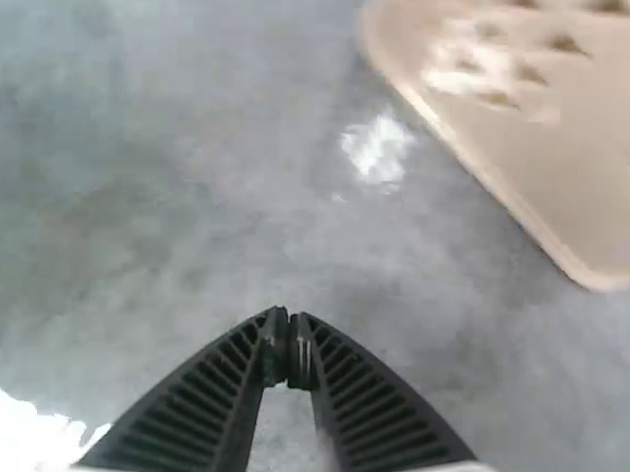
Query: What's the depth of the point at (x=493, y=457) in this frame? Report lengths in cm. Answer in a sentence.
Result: Looking through the camera, the point at (x=493, y=457) is about 16.7 cm away.
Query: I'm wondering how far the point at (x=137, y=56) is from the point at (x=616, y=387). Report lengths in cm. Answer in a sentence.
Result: In the real scene, the point at (x=616, y=387) and the point at (x=137, y=56) are separated by 20.8 cm, point to point.
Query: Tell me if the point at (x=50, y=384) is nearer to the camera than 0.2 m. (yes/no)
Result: Yes.
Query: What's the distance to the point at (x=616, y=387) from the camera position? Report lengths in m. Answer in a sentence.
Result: The camera sees the point at (x=616, y=387) at a depth of 0.176 m.
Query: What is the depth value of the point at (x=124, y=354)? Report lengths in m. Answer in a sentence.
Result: From the lens, the point at (x=124, y=354) is about 0.158 m away.
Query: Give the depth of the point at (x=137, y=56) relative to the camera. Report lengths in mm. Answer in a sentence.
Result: In this image, the depth of the point at (x=137, y=56) is roughly 175 mm.
